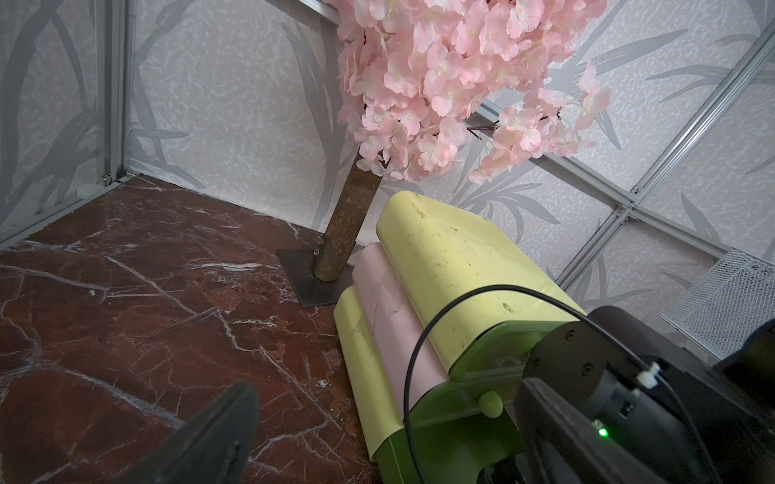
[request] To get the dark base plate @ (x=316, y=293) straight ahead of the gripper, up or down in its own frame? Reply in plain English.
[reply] Move the gripper down.
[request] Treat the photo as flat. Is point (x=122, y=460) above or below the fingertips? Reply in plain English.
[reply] In the photo, point (x=122, y=460) is below the fingertips.
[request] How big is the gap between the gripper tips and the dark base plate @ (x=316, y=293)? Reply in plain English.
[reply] I'd put it at 38.9 cm.
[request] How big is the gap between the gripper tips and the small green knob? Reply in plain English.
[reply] I'd put it at 23.8 cm.
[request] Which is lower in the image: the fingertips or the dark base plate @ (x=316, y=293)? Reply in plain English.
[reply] In the image, the fingertips appear lower than the dark base plate @ (x=316, y=293).
